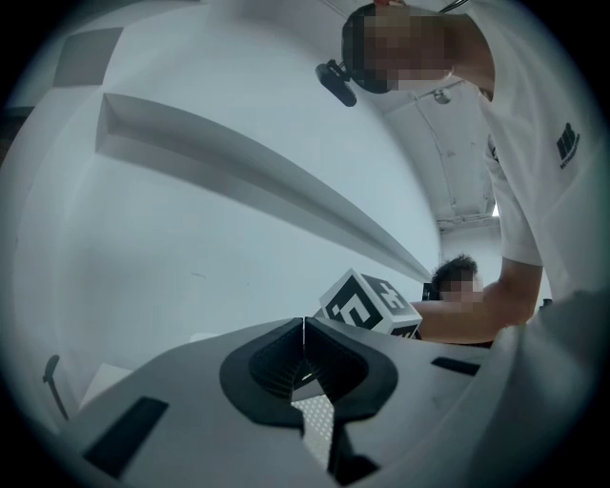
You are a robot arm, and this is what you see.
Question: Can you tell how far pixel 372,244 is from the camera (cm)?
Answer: 101.4 cm

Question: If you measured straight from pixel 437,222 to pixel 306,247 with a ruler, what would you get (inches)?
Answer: 174.5 in

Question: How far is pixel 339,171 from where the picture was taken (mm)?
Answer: 609 mm

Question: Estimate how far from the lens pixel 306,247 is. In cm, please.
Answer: 65.0 cm

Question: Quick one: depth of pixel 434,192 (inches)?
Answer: 91.7 in

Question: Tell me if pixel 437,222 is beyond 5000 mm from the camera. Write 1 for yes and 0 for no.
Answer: 0

